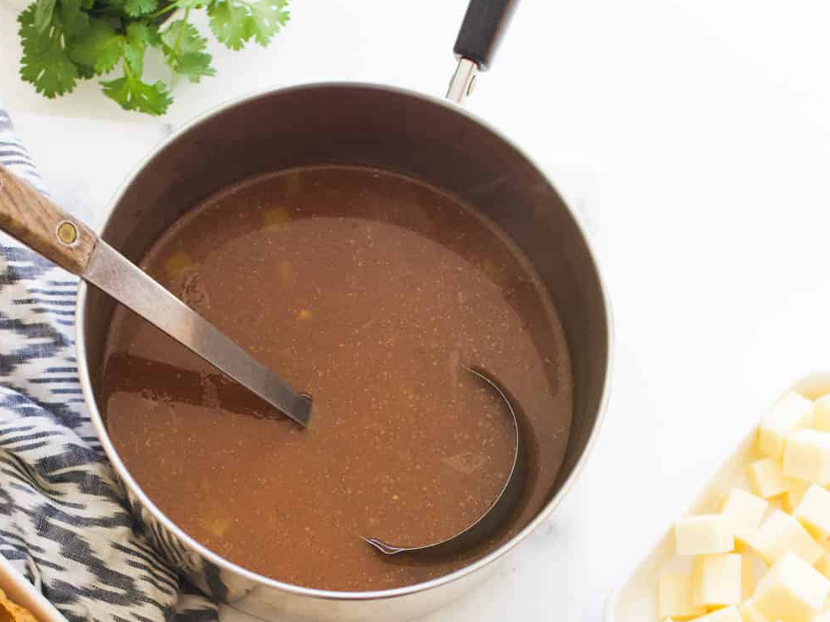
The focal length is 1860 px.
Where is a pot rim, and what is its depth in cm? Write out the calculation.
Location: (310, 588)
Opposite edges: (228, 102), (446, 584)
Apparent size = √((446 - 228)² + (584 - 102)²) = 529 px
True size ≈ 18.3 cm
Depth = focal length × true size / apparent size = 1860 × 18.3 / 529 = 64.3 cm
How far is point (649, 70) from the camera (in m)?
0.836
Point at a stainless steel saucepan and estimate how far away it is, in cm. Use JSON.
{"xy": [398, 150], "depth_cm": 73.7}
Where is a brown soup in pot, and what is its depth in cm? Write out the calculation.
Location: (364, 369)
Opposite edges: (106, 424), (559, 333)
Apparent size = √((559 - 106)² + (424 - 333)²) = 462 px
True size ≈ 17.7 cm
Depth = focal length × true size / apparent size = 1860 × 17.7 / 462 = 71.3 cm
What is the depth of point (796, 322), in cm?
82.5
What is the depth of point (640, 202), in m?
0.827
